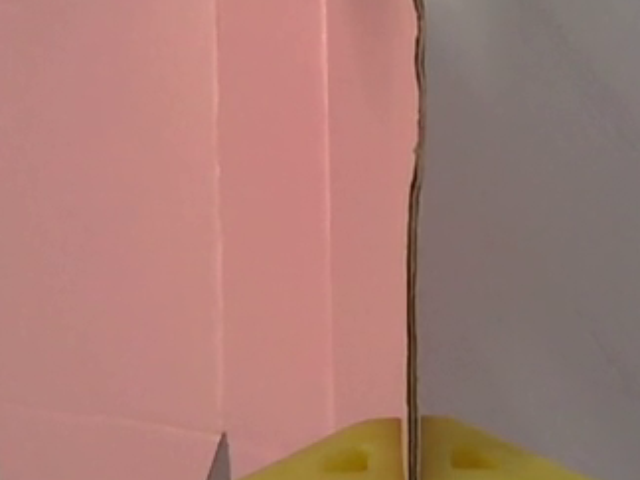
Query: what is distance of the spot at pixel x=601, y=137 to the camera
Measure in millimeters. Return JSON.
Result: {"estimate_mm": 273}
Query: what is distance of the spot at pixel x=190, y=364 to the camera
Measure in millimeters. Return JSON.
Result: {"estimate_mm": 220}
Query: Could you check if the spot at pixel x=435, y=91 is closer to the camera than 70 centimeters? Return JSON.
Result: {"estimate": true}
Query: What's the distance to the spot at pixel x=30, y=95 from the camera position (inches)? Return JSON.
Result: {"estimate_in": 9.9}
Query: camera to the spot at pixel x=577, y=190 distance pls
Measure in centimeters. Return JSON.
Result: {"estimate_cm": 26.9}
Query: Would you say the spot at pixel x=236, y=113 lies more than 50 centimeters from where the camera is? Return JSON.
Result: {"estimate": false}
